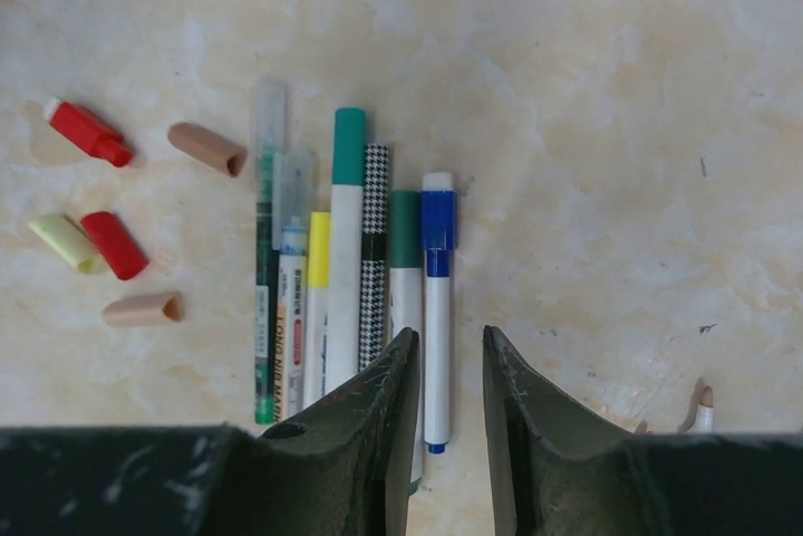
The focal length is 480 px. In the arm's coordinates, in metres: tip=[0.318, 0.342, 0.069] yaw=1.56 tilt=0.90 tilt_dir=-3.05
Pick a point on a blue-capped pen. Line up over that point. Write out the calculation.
Blue-capped pen: at (438, 279)
Spot straight below the gripper: (468, 325)
Gap right in the image ≈ -0.010 m
Gap up in the image ≈ 0.019 m
Image right, in the arm's axes = (cos(yaw), sin(yaw)) = (cos(1.56), sin(1.56)) = (0.011, 1.000)
Image up, in the arm's axes = (-sin(yaw), cos(yaw)) = (-1.000, 0.011)
Move = gap right * image right + gap up * image up = -0.010 * (0.011, 1.000) + 0.019 * (-1.000, 0.011) = (-0.019, -0.010) m
Goal = tip + move = (0.318, 0.342) + (-0.019, -0.010) = (0.299, 0.332) m
Length of the move = sqrt((-0.019)^2 + (-0.010)^2) = 0.021 m
Lined up before the move (within 0.02 m)? 0.021 >= 0.02, so no
